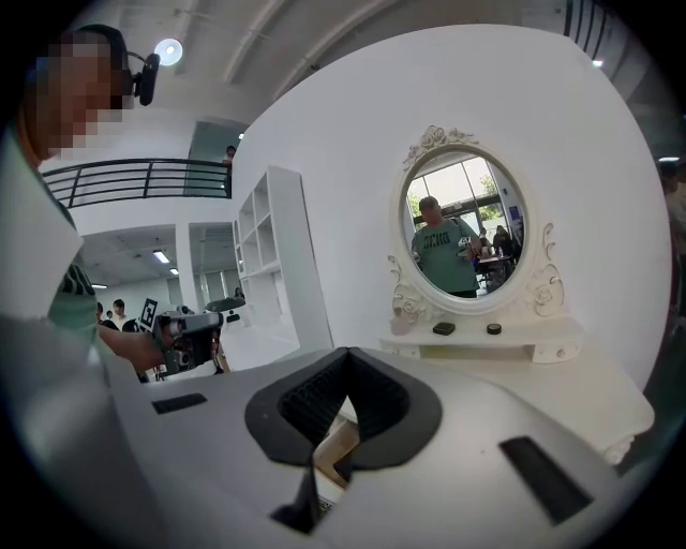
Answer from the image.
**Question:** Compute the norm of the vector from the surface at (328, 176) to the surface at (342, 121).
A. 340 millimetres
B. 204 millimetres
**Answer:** A

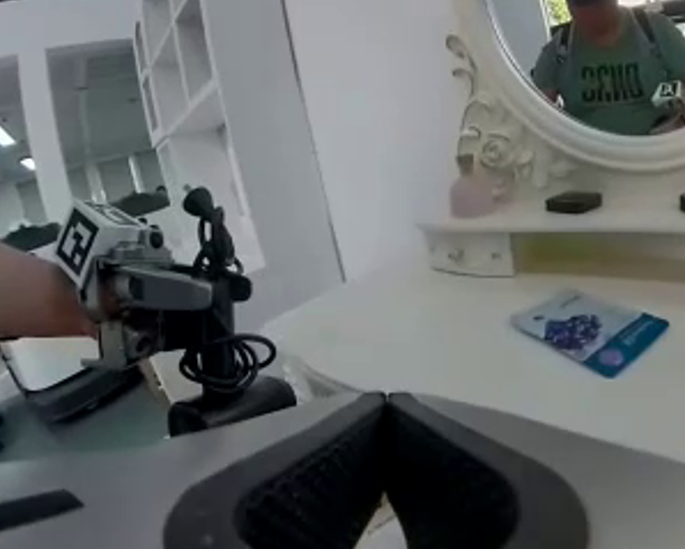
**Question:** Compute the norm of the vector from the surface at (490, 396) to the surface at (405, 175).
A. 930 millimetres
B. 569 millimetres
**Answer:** B

